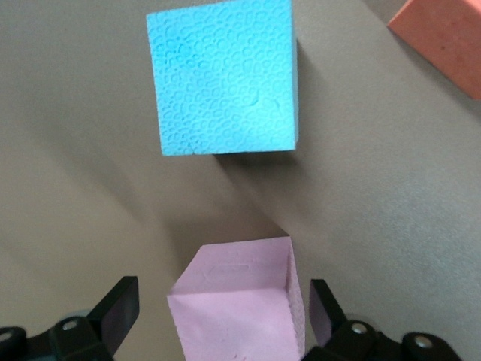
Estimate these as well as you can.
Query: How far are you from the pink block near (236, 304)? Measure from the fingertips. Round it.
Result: Approximately 0.02 m.
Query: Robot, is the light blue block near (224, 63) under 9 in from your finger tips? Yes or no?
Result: yes
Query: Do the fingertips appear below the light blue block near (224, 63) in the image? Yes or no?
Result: Yes.
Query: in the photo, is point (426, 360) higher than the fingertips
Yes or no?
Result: No.
